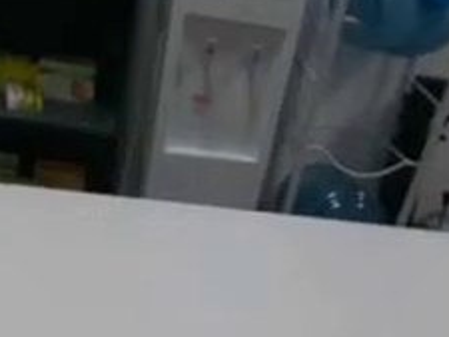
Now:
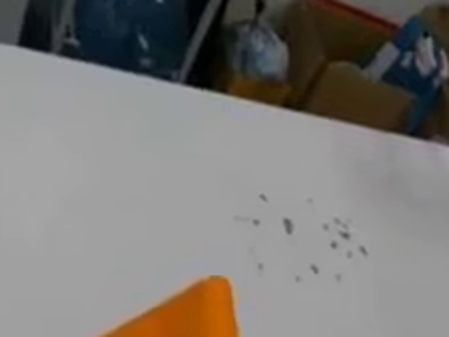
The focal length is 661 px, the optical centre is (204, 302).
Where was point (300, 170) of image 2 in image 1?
out of view
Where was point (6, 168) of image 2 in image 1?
[391, 300]
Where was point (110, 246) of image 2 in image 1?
out of view
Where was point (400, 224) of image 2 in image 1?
out of view
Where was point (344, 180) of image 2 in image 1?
out of view
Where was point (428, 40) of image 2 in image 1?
out of view
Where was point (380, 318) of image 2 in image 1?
out of view
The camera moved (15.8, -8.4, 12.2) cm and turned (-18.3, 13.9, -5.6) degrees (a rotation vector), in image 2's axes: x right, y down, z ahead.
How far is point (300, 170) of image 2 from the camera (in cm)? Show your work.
In image 1: out of view, so can't triangulate
Depth by eye ≈ 56.8 cm
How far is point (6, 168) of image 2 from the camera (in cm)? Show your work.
In image 1: (391, 300)
Lens distortion: small
Without the rotation = (391, 300) rotated by (18.3, -13.9, 5.6) degrees = (240, 96)
Parallax in x = 240 − 6 = 234 px
Pixels from centre = 240 − 204 = 36 px
Depth = (focal length × move right − pixels from centre × move ahead) / parallax = (661 × 15.8 − 36 × 12.2) / 234 = (10443.8 − 439.2) / 234 = 10004.6 / 234 = 42.8 cm
